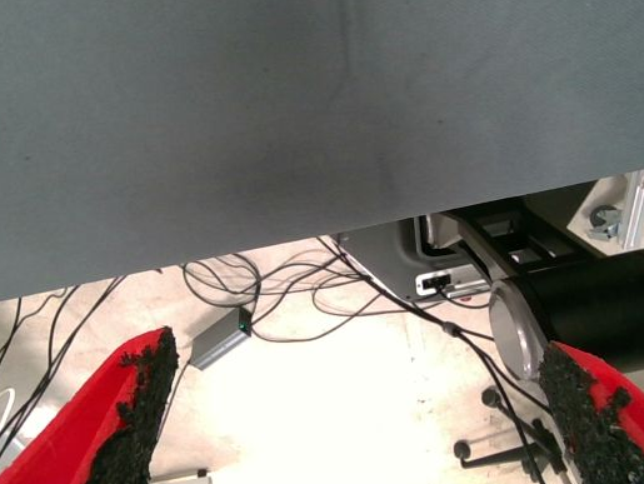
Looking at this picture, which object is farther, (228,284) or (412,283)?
(228,284)

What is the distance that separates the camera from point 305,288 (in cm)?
144.8

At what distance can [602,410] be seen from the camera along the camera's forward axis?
7.8 centimetres

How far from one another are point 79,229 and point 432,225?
2.377 ft

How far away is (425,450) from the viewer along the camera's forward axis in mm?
2060

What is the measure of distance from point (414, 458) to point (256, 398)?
80.8cm

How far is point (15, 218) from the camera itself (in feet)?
0.639

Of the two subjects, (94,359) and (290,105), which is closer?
(290,105)

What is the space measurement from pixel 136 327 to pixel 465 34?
1.483 meters

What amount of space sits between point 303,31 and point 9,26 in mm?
95

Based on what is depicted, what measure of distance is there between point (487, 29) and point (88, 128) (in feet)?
0.482

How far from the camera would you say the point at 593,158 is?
20.7cm

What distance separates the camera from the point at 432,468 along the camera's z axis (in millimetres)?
2154

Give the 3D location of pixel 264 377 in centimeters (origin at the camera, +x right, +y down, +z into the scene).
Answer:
(-19.8, 46.3, 167.1)

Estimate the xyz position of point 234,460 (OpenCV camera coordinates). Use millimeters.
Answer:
(-355, 887, 1967)

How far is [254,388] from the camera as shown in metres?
1.703

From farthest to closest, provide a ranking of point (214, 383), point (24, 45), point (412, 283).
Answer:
1. point (214, 383)
2. point (412, 283)
3. point (24, 45)

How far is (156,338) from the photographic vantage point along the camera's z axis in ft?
0.293

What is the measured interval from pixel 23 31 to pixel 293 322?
4.629 ft

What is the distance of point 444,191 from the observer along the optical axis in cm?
20.9

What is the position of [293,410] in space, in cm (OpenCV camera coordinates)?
(-10.7, 62.6, 180.6)

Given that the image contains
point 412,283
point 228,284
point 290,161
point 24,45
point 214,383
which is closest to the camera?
point 24,45

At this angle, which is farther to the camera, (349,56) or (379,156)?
(379,156)
